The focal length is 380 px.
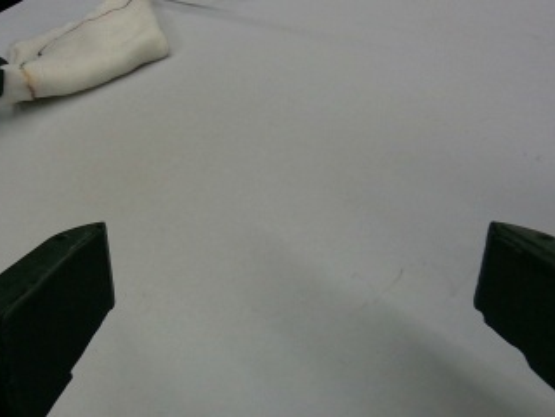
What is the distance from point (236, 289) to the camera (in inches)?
6.21

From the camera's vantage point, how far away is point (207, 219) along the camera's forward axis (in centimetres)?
18.5

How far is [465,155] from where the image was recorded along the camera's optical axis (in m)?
0.18

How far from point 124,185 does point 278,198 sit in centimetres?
9.5

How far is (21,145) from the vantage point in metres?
0.26

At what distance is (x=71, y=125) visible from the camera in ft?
0.87

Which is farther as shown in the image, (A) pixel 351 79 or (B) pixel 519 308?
(A) pixel 351 79

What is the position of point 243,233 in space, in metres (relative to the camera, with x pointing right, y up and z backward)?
(-0.016, -0.012, -0.175)

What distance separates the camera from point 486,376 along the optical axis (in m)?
0.12

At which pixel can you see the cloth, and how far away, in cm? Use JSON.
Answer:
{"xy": [85, 47], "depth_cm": 30.5}

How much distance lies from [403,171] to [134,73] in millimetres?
226

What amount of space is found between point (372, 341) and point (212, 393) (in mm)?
60

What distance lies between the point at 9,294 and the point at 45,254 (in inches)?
0.55

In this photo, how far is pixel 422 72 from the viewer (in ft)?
0.73

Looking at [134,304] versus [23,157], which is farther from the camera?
[23,157]

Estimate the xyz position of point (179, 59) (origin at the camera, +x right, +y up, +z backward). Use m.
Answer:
(-0.078, 0.117, -0.293)

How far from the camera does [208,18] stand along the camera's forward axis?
328 mm

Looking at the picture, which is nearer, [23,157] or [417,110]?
[417,110]
